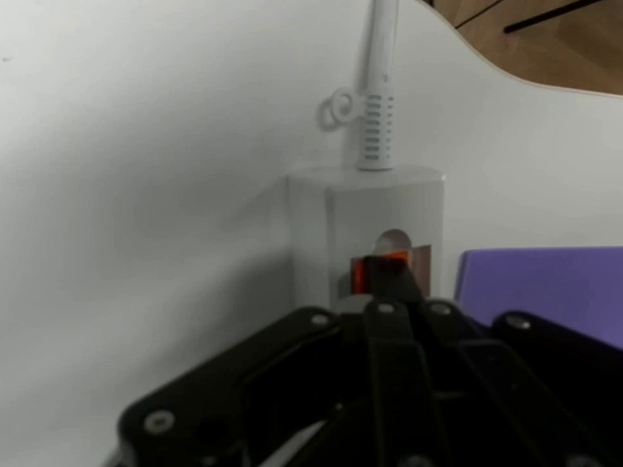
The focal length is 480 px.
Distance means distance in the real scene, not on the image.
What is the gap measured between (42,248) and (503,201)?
20.2 centimetres

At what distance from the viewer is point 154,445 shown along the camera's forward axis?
0.260 ft

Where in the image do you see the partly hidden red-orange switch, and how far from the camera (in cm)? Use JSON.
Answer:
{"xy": [358, 277], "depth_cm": 16.7}

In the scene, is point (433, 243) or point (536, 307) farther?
point (536, 307)

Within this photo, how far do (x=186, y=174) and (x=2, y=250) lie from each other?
6.6cm

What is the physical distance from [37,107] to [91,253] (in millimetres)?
51

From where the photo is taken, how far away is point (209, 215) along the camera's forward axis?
0.180m

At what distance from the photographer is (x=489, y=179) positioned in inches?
9.03

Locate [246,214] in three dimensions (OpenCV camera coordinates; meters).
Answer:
(-0.026, -0.008, 0.186)

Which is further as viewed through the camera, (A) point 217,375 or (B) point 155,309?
(B) point 155,309

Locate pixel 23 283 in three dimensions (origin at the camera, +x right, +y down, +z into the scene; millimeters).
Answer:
(-98, 17, 161)

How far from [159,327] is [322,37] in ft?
0.418

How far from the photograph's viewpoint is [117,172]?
164 millimetres

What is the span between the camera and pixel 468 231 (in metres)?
0.232

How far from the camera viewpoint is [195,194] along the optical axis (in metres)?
0.176

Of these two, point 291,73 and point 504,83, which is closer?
point 291,73

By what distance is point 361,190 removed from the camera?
0.163 m

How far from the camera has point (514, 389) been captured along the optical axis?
0.295ft

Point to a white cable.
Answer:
[384,45]
